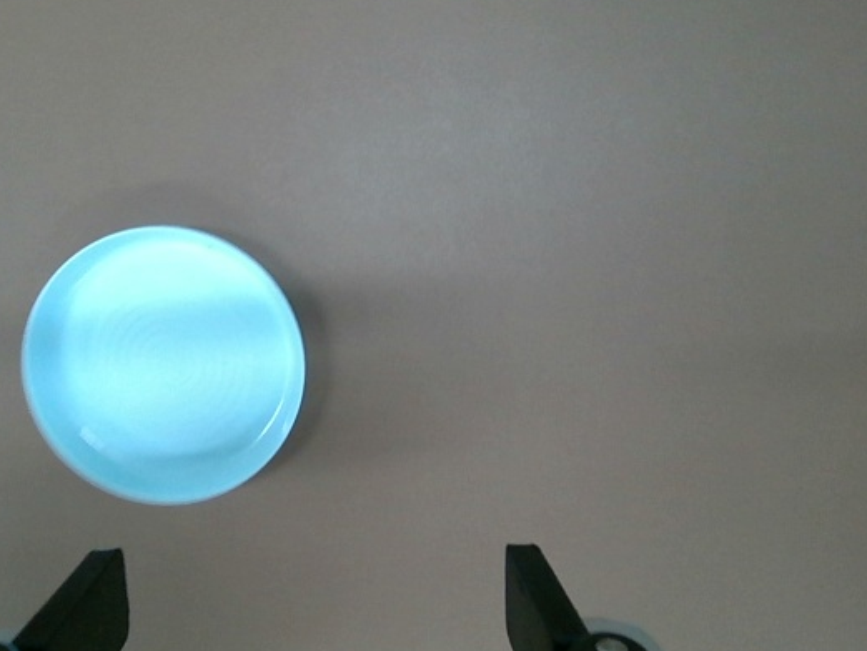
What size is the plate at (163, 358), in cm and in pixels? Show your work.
Physical size ≈ 18.5 cm
Opposite edges: (22, 365), (303, 365)
Apparent size = 303 - 22 = 281 px
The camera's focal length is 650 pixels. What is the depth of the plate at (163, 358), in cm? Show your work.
Distance = focal length · physical size / apparent size = 650 · 18.5 / 281 = 42.8 cm
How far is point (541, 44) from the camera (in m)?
0.413
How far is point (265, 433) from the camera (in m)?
0.440
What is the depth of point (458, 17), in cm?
41.0
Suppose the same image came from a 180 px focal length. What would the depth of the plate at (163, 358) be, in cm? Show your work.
Distance = focal length · physical size / apparent size = 180 · 18.5 / 281 = 11.9 cm
